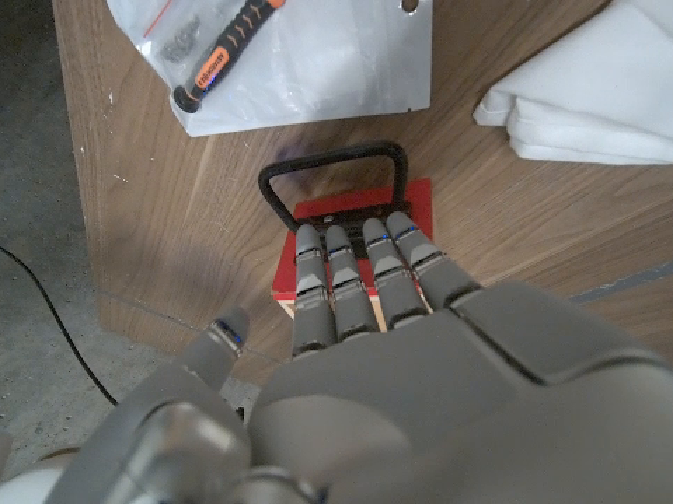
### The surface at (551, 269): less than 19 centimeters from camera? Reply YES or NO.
NO

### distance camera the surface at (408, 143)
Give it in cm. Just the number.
21.8

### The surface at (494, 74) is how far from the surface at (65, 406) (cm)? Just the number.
83.1

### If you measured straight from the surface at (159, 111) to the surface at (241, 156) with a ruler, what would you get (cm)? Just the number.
6.6

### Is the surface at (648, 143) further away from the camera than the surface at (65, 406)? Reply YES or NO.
NO

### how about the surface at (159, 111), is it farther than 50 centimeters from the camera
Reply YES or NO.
NO

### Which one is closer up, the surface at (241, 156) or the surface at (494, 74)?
surface at (494, 74)

